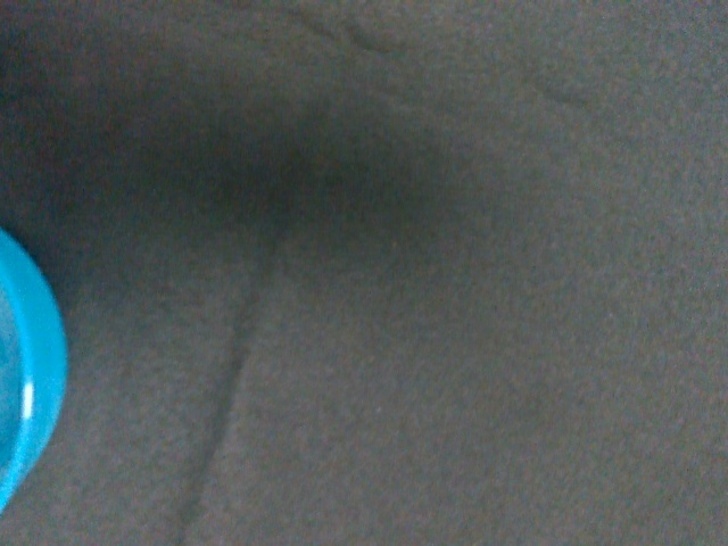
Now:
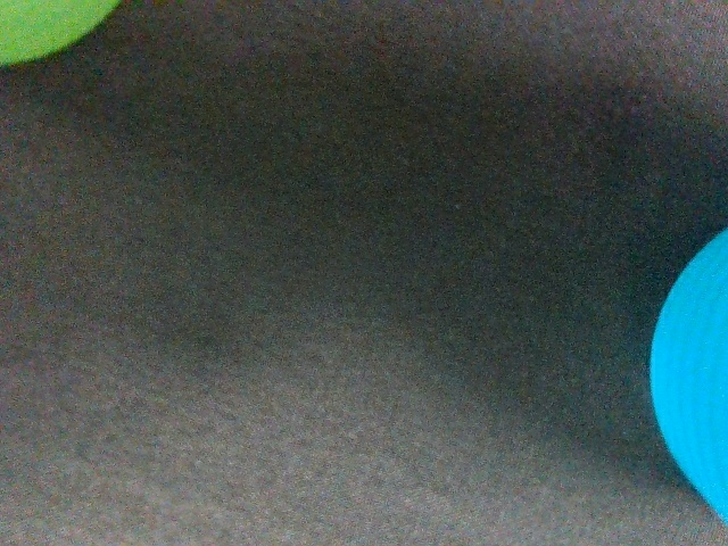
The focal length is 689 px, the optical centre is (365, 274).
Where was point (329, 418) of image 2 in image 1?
out of view
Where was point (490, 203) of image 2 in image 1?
out of view
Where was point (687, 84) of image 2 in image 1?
out of view
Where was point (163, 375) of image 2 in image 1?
[652, 112]
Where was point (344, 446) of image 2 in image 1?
out of view
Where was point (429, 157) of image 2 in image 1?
out of view
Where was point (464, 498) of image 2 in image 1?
out of view
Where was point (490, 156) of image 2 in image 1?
out of view
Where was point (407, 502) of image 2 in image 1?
out of view
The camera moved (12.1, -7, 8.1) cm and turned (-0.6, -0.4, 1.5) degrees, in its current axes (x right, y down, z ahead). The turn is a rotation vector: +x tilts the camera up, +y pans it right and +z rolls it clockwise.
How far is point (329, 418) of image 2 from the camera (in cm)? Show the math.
Same point in image 1: out of view, so can't triangulate
Depth by eye ≈ 12.3 cm
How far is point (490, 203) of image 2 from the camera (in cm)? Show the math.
Same point in image 1: out of view, so can't triangulate
Depth by eye ≈ 12.2 cm
